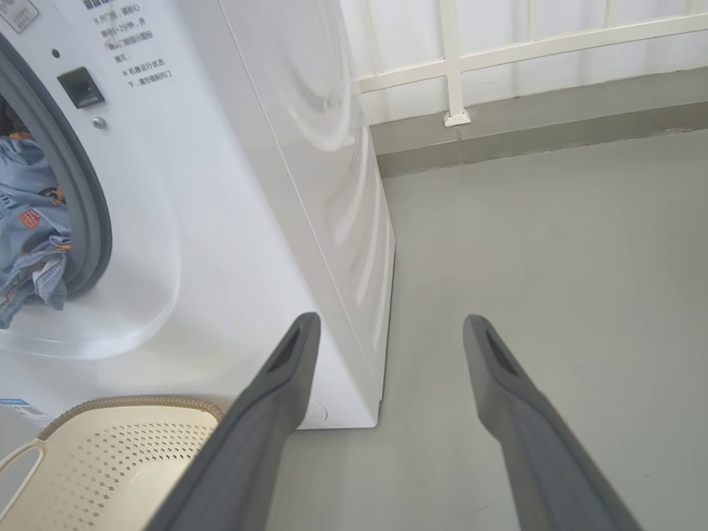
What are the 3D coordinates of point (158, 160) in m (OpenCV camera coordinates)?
(-0.124, -0.067, 0.236)

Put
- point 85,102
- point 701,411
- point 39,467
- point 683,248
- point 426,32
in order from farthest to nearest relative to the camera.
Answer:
1. point 426,32
2. point 683,248
3. point 39,467
4. point 701,411
5. point 85,102

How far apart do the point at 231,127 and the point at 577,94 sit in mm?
1052

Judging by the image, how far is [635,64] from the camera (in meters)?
0.88

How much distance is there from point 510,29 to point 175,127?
0.92 metres

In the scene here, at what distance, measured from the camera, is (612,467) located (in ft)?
1.15

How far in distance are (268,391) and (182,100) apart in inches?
7.78

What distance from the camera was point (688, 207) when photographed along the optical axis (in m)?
0.60

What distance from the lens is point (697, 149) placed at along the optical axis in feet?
2.35

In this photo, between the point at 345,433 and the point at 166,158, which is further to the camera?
the point at 345,433

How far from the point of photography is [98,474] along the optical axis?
49.4 cm

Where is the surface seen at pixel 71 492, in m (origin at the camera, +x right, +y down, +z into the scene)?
(-0.361, 0.290, 0.467)

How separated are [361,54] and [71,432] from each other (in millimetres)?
931

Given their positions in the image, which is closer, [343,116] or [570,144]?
[343,116]

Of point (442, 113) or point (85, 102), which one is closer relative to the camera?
point (85, 102)

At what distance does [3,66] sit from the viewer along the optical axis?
0.23 meters

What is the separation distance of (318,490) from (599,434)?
12.93 inches

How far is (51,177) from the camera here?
36.5cm

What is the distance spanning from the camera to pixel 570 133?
2.796ft

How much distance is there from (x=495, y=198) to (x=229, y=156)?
696 millimetres

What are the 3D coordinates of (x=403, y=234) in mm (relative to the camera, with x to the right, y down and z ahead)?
(110, -68, 776)

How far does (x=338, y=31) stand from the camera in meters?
0.47

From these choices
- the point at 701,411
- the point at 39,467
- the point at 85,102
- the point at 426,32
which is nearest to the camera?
the point at 85,102
